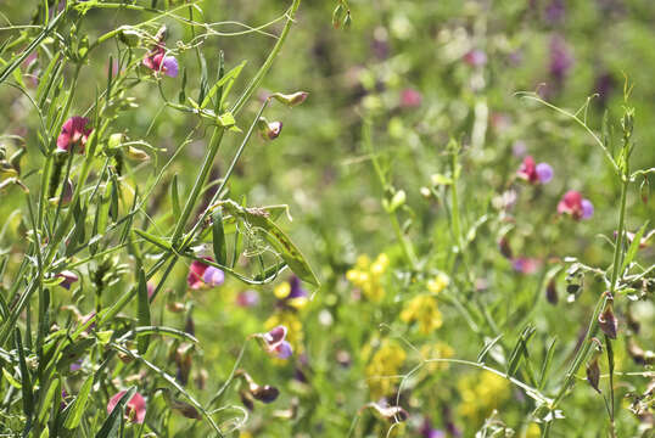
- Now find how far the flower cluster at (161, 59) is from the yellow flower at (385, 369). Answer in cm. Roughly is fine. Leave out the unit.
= 26
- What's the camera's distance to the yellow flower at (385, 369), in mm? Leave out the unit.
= 661
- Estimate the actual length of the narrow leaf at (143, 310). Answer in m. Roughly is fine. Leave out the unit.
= 0.03
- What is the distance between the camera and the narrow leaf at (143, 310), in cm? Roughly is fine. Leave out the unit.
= 45
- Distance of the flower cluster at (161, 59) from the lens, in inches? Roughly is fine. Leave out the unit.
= 18
